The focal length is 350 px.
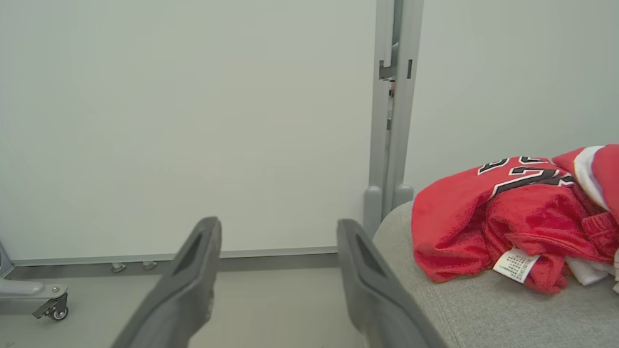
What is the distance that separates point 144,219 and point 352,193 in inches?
19.45

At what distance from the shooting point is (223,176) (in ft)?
2.509

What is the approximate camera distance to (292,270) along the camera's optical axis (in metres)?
0.886

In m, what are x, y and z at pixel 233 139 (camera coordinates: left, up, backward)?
(0.160, 0.071, -0.736)

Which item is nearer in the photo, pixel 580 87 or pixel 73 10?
pixel 73 10

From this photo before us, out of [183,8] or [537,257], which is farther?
[183,8]

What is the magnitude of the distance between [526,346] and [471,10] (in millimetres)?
596

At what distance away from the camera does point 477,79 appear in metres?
0.726

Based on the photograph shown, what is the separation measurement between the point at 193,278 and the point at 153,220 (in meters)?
0.796

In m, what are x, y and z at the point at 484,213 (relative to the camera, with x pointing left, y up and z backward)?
(-0.173, -0.041, -0.366)

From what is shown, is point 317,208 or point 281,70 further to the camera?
point 317,208

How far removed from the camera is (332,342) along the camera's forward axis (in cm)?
67.7

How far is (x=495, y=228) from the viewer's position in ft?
1.131

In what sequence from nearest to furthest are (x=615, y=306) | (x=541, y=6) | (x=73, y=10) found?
1. (x=615, y=306)
2. (x=73, y=10)
3. (x=541, y=6)

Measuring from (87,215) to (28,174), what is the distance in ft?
0.524

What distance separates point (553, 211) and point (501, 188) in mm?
45

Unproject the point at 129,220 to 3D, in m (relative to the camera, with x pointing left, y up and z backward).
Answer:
(0.434, -0.114, -0.793)

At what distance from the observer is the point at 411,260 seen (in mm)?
418

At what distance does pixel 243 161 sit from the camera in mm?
755

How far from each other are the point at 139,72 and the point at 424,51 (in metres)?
0.548

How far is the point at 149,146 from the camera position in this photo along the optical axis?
72.8cm

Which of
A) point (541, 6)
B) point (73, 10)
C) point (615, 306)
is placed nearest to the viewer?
point (615, 306)

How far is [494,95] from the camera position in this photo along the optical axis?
0.740 m
